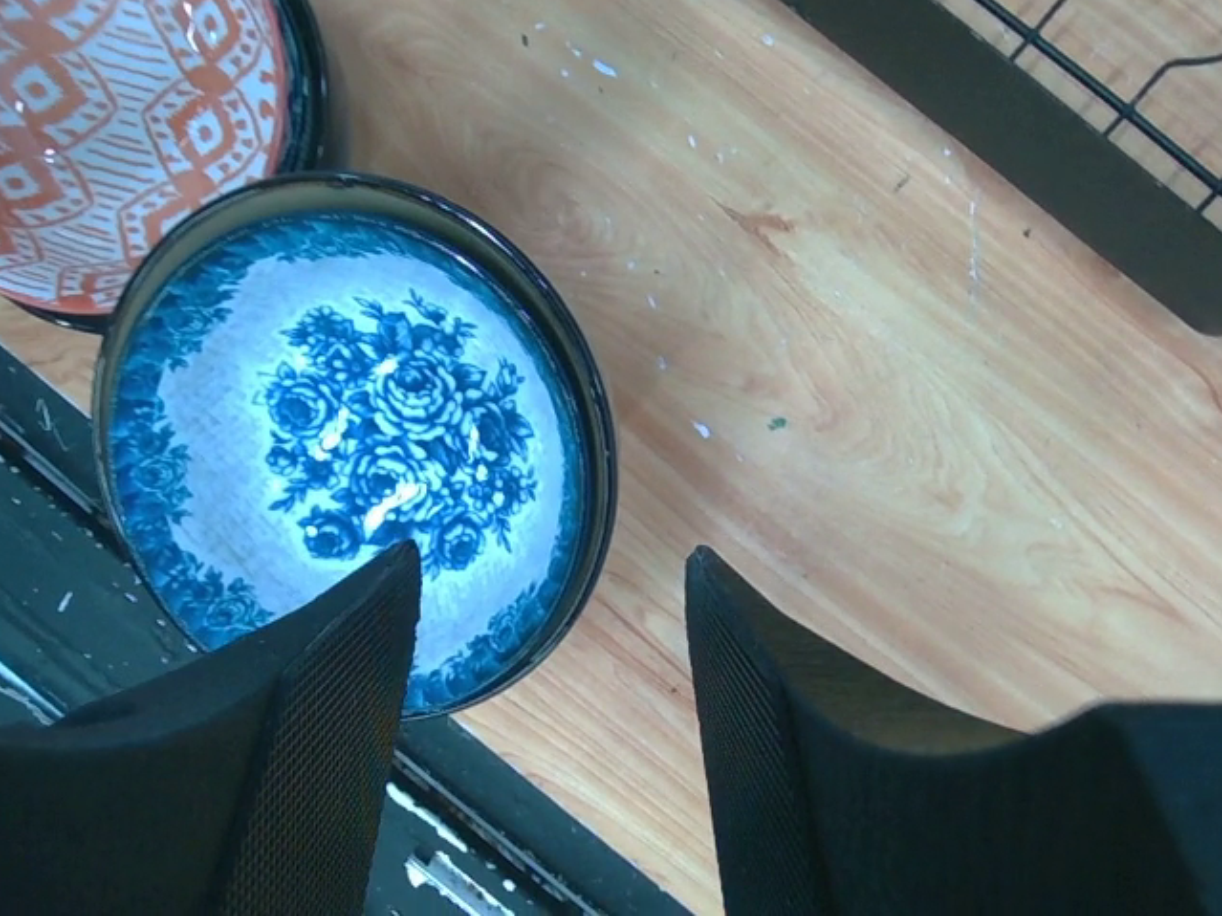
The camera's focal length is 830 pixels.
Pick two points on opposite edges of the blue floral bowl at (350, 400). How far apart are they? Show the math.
Real size ≈ 12.5 cm
Opposite edges: (103, 348), (612, 521)
Apparent size = sqrt((612 - 103)^2 + (521 - 348)^2) = 538 px
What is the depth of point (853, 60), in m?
0.266
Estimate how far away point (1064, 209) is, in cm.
24.1
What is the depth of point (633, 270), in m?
0.279
